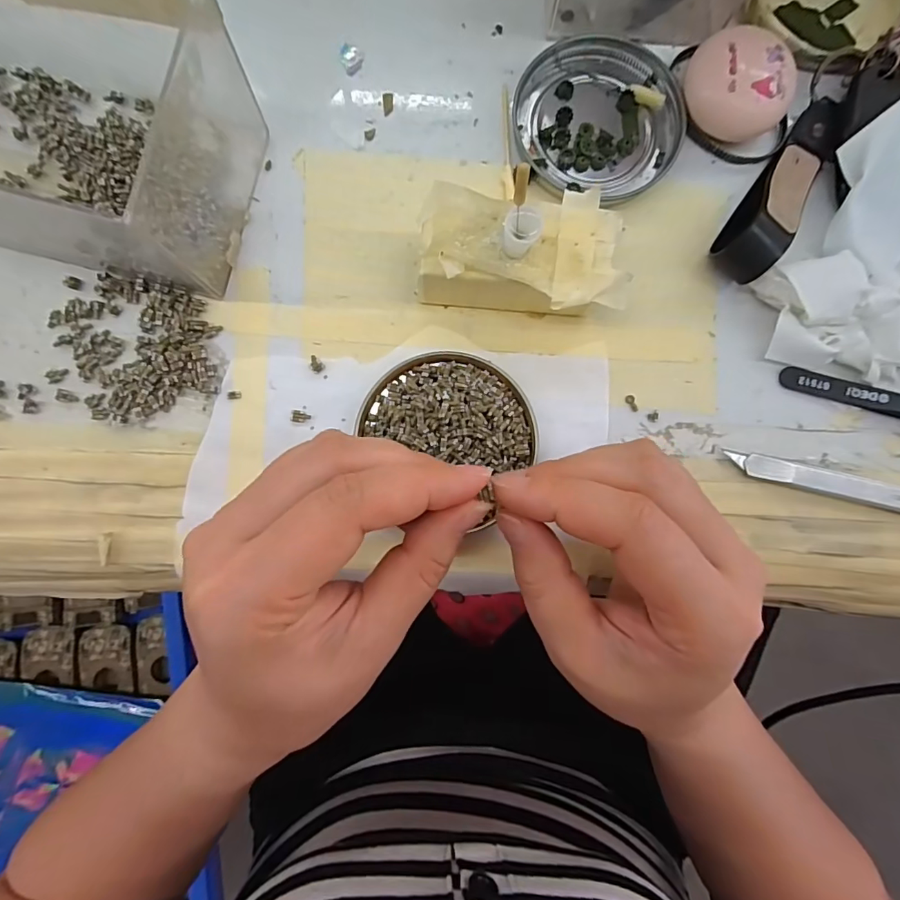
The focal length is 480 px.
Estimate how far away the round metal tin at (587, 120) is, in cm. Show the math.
Edge pixels: (511, 120), (686, 120)
Real size ~ 8.3 cm
Size in the image = 686 - 511 = 175 px
Depth = focal length * real size / size in the image = 480 * 8.3 / 175 = 22.8 cm
